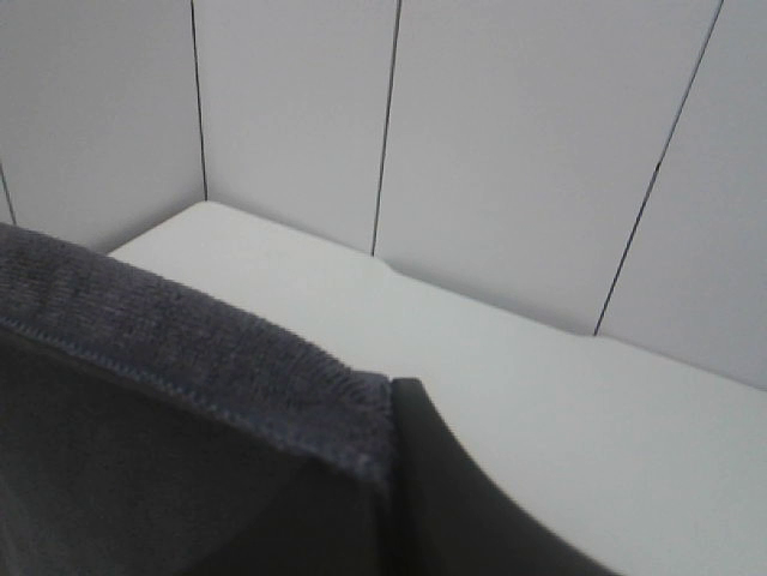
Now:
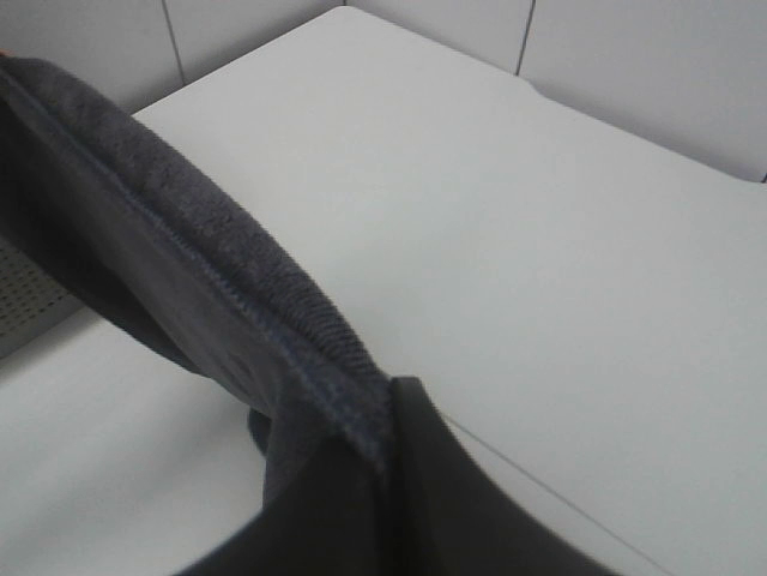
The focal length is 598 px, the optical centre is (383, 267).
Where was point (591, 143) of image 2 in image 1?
[446, 312]
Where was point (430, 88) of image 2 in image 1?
[293, 272]
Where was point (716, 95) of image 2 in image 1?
[541, 265]
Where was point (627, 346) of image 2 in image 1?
hidden
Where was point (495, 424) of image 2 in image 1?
out of view
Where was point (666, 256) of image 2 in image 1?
[528, 414]
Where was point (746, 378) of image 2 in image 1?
[618, 529]
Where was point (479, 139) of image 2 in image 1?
[345, 318]
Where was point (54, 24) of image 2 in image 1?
out of view
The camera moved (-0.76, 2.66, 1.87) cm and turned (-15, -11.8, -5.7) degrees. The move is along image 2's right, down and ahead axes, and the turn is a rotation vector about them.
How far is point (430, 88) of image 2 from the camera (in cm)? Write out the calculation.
In image 1: (293, 272)
Lens distortion: small
Without the rotation = (293, 272) rotated by (15, 11.8, 5.7) degrees = (424, 109)
Shift in y = 109 - 88 = 21 px
Pixels from centre = 109 - 267 = -158 px
Depth = (focal length × move down - pixels from centre × move ahead) / shift = (598 × 2.66 - (-158) × 1.87) / 21 = (1590.68 - (-295.46)) / 21 = 1886.14 / 21 = 89.8 cm
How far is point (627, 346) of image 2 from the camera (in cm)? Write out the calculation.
In image 1: hidden, so can't triangulate
Estimated depth ≈ 63.1 cm
